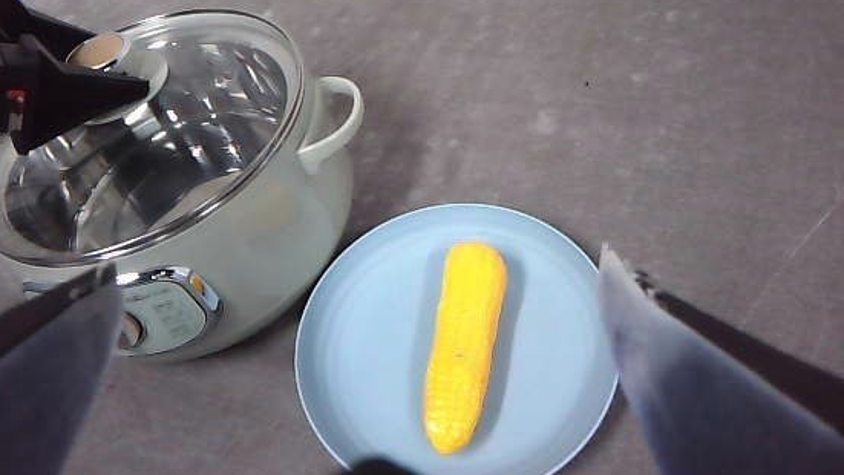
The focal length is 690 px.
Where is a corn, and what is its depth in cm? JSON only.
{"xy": [464, 342], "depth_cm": 40.2}
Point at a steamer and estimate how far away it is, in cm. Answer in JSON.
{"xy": [279, 198], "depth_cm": 42.1}
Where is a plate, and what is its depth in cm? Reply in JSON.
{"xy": [354, 351], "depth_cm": 45.0}
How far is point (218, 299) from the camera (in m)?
0.423
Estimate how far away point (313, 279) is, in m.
0.470
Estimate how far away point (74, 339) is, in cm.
10.9
